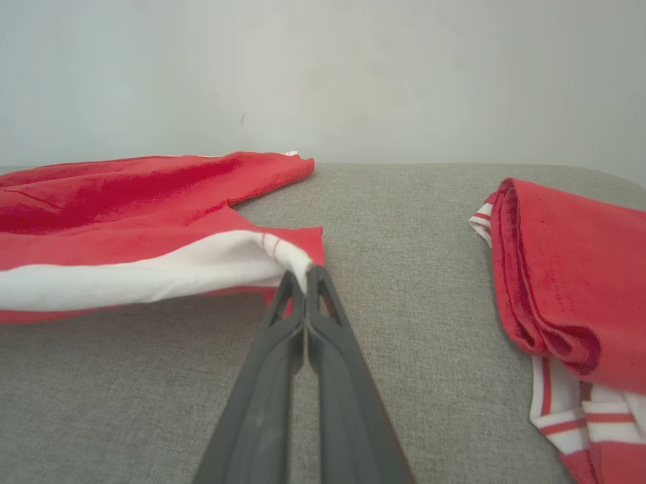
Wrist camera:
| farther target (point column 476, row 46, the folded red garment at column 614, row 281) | Point column 476, row 46. |
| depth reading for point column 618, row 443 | 11.7 cm. |
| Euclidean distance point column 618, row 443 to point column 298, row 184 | 29.0 cm. |
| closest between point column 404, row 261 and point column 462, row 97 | Point column 404, row 261. |
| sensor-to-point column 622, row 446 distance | 11.7 cm. |
